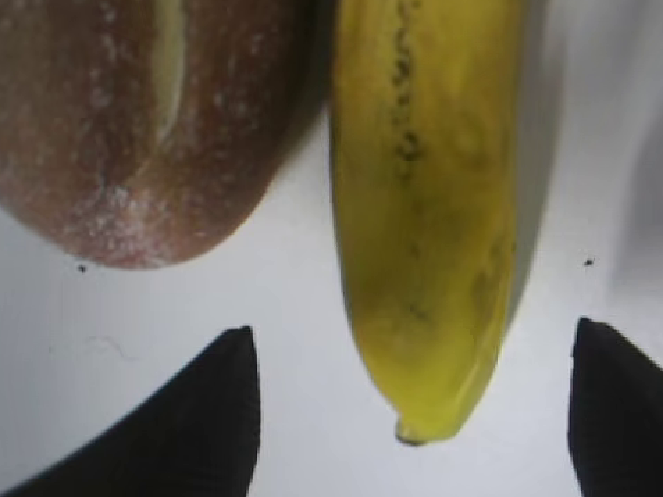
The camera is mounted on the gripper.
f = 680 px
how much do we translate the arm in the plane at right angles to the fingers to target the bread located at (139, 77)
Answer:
Left 4 centimeters and up 5 centimeters
